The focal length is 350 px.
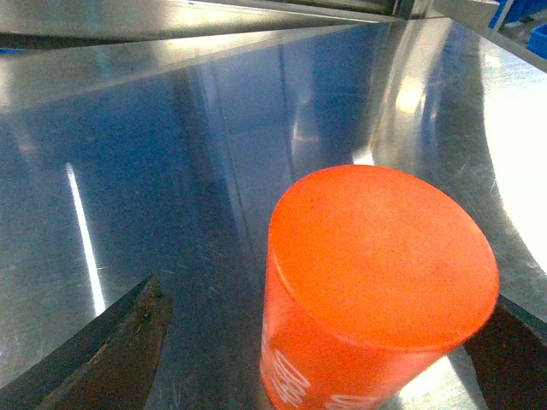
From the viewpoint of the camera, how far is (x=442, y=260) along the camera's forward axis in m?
0.069

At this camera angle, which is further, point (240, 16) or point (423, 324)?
point (240, 16)

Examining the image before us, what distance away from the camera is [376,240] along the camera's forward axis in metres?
0.070

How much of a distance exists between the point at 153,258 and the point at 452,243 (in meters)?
0.146

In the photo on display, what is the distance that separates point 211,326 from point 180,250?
0.155 ft

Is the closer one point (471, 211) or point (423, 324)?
point (423, 324)

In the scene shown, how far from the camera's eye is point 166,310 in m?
0.098

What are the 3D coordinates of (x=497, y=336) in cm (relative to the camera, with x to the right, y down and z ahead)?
(5.2, 3.0, 8.1)

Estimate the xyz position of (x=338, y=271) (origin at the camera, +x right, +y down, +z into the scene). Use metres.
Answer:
(0.011, 0.011, 0.065)

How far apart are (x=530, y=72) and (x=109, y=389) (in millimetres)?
443

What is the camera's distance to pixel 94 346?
70 mm

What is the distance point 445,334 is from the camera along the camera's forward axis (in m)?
0.060

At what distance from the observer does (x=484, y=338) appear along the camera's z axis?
86mm

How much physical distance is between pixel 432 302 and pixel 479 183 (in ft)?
0.651

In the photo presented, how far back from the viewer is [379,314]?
0.061 metres

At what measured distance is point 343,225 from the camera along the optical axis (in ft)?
0.235

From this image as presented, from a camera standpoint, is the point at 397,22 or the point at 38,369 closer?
the point at 38,369
